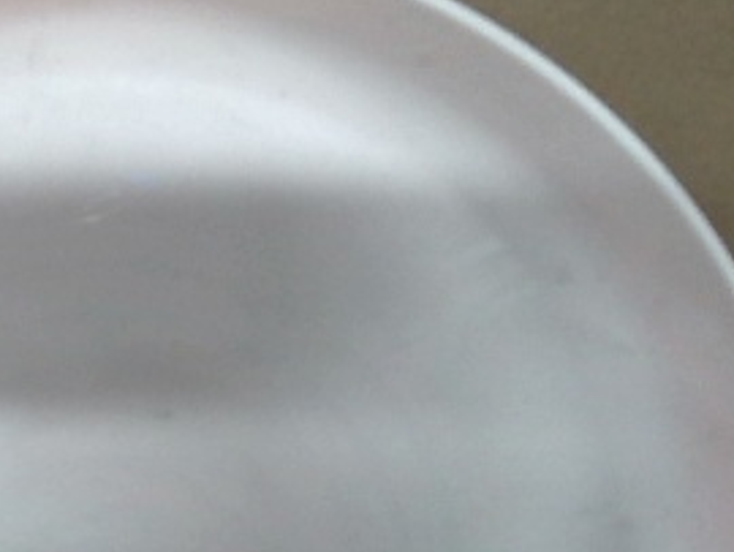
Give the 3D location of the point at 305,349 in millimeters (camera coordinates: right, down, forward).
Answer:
(-8, 10, 138)

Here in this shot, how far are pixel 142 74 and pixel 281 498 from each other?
0.058m

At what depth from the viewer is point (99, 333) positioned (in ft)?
0.437

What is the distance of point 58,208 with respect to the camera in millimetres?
130

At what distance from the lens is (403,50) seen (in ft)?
0.414

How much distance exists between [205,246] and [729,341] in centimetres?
6.4

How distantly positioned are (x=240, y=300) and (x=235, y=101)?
0.025 m

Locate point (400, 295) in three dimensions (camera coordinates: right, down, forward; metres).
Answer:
(0.004, 0.003, 0.139)

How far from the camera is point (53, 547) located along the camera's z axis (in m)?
0.136

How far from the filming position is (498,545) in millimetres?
146

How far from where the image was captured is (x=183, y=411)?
137 millimetres

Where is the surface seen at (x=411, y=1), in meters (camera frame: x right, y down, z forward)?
(0.004, -0.031, 0.122)

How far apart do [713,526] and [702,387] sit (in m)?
0.019

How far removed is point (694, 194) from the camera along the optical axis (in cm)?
14.9

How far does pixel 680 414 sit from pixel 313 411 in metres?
0.046

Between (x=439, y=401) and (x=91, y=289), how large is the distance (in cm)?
4.8

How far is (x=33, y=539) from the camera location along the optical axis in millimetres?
135

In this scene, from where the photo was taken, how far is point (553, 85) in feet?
0.414

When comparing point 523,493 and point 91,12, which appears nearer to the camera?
point 91,12

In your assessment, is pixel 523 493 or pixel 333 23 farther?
pixel 523 493
